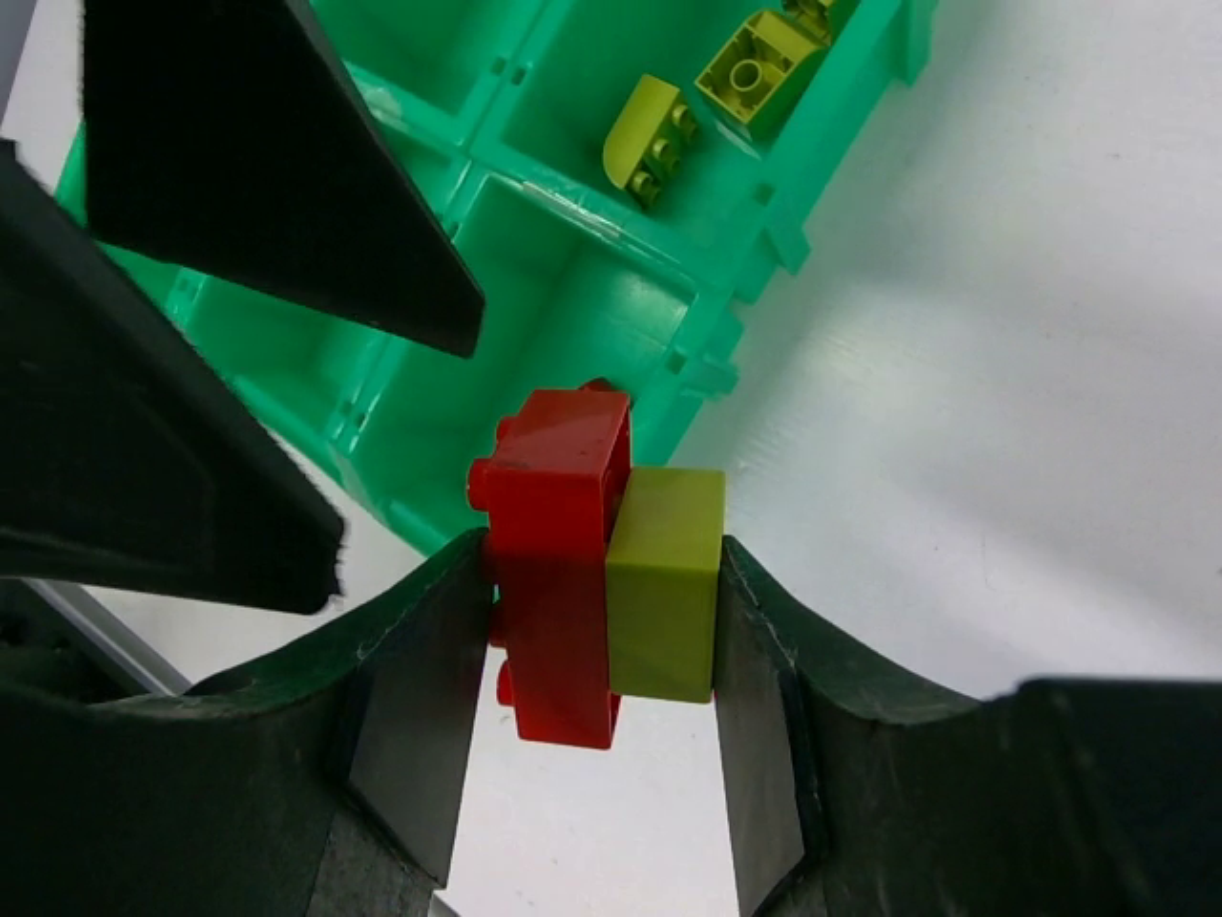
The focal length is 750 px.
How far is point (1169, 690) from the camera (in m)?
0.033
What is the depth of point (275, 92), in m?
0.129
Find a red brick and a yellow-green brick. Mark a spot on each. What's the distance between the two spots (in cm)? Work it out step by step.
Red brick: at (554, 574), depth ≈ 12.6 cm
Yellow-green brick: at (665, 583), depth ≈ 12.4 cm
Difference across the image ≈ 1.9 cm
Depth difference = 12.6 - 12.4 = 0.2 cm
Total distance = √(difference across the image² + depth difference²) = √(1.9² + 0.2²) = 1.9 cm
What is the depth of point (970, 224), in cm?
30.1
